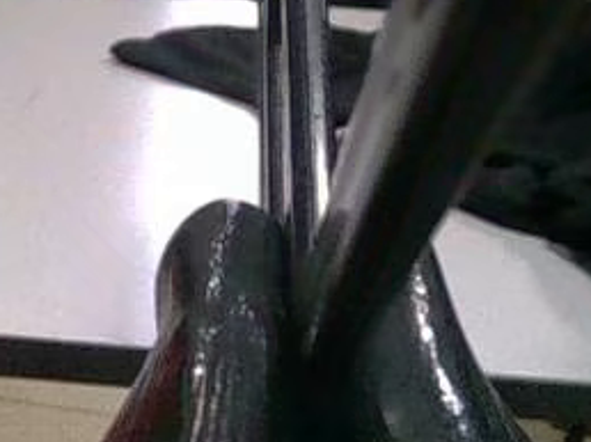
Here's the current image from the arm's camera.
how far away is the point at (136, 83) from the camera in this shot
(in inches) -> 21.9 in
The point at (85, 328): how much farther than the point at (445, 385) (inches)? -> 8.8 in
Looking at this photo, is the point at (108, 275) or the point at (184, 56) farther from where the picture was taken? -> The point at (184, 56)
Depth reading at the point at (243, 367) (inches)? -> 2.7 in
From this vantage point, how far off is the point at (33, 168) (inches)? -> 16.2 in
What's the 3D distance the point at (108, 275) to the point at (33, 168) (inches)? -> 4.3 in
